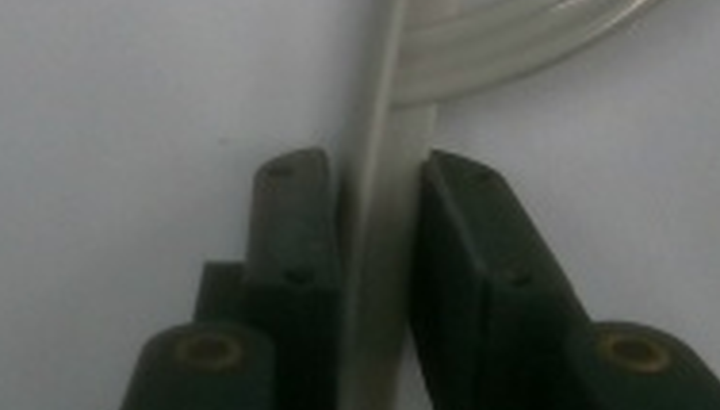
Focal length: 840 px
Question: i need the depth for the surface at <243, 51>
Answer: That's 111 mm.

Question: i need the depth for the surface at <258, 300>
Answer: That's 70 mm.

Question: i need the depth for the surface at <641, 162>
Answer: That's 115 mm.

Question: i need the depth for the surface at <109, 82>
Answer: That's 110 mm.

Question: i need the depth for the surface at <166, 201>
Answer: That's 111 mm.

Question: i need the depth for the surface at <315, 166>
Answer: That's 92 mm.

